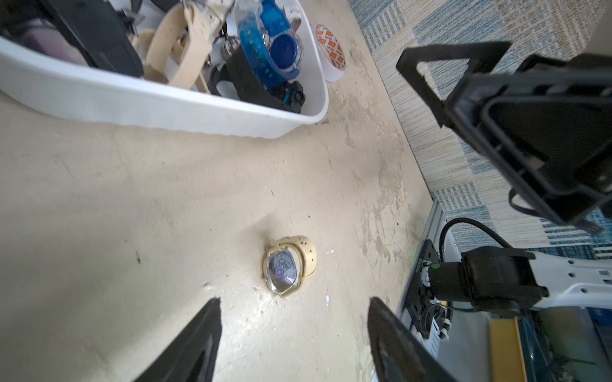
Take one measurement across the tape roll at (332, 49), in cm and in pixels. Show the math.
Physical size ≈ 9.4 cm
Edges: (322, 24), (338, 79)
Size in pixels = sqrt((338 - 322)^2 + (79 - 24)^2) = 57 px
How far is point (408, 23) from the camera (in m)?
0.533
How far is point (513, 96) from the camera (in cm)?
9.0
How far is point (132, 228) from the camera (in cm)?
13.9
